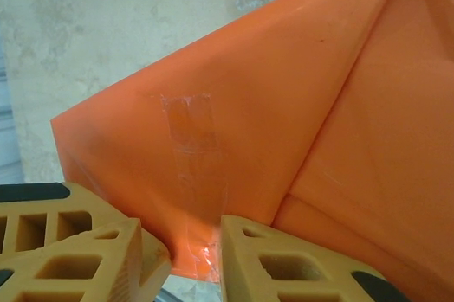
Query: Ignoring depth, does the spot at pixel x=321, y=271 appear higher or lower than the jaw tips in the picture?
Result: lower
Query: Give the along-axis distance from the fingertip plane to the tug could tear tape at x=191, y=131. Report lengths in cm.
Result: 1.0 cm
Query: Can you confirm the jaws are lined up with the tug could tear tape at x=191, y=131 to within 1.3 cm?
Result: no
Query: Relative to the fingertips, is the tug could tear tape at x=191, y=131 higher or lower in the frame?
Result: higher
